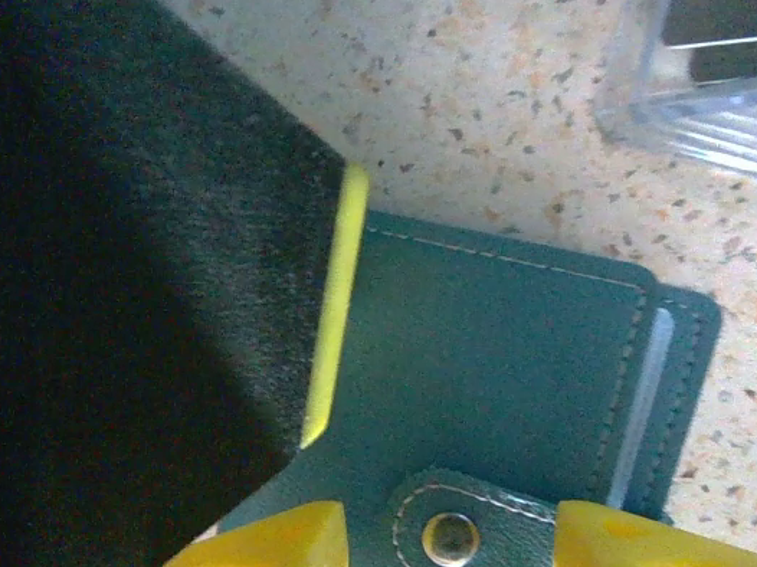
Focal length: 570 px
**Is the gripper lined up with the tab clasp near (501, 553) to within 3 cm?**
yes

